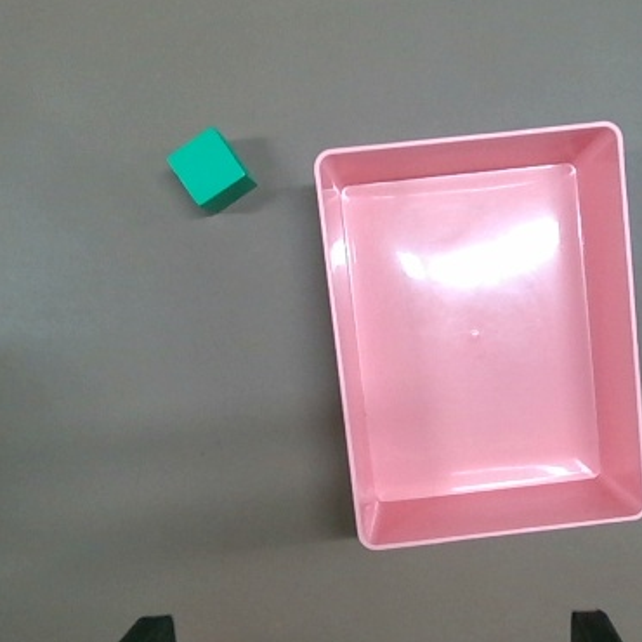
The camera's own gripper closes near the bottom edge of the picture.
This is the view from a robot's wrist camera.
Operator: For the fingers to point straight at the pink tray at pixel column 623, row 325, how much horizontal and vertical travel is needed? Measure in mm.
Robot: 185 right, then 58 up
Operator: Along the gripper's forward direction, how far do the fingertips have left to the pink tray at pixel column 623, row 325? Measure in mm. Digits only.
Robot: 402
